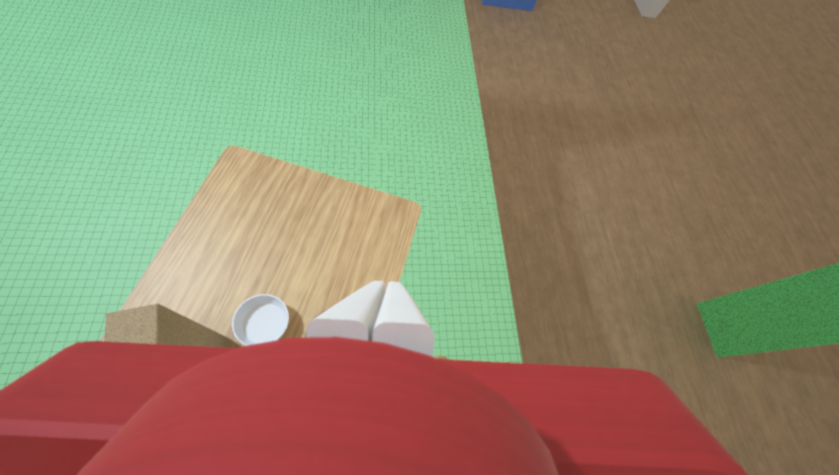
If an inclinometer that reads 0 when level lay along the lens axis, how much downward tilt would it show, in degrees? 64
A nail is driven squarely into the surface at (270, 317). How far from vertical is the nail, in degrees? 0
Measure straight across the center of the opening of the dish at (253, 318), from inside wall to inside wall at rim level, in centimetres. 6.4
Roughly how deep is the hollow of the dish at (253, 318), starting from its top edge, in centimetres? 1.8
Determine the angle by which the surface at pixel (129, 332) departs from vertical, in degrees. 90
